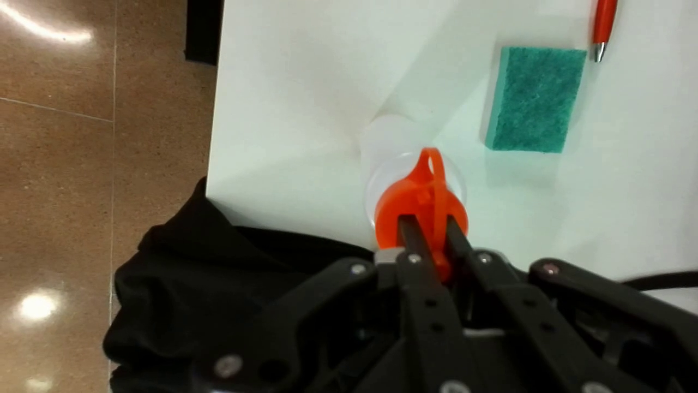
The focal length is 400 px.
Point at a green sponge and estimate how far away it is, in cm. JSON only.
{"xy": [539, 78], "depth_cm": 31.7}
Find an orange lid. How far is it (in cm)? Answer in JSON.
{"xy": [417, 195], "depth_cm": 16.7}
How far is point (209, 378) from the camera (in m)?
0.079
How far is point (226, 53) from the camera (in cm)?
32.3
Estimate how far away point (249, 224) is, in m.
0.372
